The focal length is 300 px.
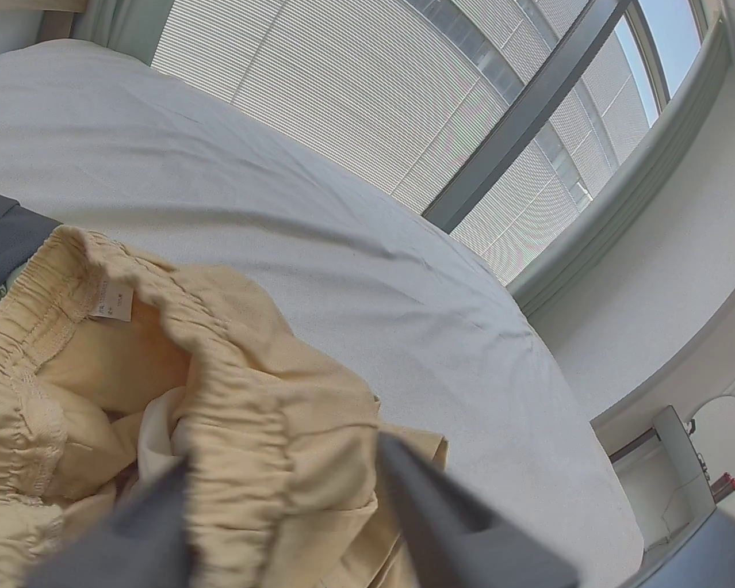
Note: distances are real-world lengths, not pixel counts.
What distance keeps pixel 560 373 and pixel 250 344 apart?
129.9 cm

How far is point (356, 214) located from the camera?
0.677 metres

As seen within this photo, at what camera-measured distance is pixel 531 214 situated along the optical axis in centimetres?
156.1

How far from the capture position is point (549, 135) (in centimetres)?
125.1

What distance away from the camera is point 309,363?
0.310 feet

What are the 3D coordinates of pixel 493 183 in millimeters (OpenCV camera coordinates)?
(589, -487, 1307)

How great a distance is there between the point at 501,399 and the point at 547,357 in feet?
2.376

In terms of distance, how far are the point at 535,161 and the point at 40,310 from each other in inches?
67.47

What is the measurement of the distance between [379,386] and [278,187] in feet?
1.248

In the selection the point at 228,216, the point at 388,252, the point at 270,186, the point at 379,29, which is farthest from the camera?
the point at 379,29

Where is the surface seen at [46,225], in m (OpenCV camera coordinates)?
(-0.206, -0.045, 0.120)

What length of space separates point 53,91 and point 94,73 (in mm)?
187

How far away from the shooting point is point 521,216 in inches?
60.97

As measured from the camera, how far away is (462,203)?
1.349 m

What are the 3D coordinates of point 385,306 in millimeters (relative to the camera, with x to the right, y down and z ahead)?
(27, 18, 446)

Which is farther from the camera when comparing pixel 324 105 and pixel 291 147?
pixel 324 105

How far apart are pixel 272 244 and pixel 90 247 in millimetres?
284

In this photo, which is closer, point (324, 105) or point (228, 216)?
point (228, 216)

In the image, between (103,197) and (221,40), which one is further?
(221,40)

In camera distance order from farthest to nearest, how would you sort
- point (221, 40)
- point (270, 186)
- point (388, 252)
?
point (221, 40) → point (388, 252) → point (270, 186)

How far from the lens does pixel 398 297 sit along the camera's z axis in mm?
498

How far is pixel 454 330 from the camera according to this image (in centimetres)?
56.7

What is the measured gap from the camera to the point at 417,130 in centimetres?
117.8
